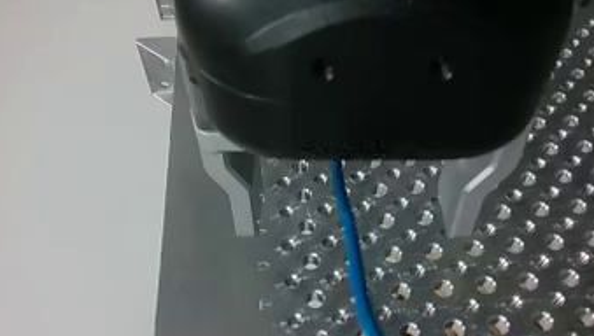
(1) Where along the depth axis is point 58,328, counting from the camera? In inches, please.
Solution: The depth is 10.1 inches.
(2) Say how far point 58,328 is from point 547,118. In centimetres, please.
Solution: About 28.7 centimetres, straight-line.
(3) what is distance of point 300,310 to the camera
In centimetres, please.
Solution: It's about 23.9 centimetres away.
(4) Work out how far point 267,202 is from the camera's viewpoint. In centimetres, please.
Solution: Approximately 27.6 centimetres.
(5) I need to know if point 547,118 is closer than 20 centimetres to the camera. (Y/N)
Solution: N
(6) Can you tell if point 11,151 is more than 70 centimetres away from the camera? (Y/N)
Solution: N
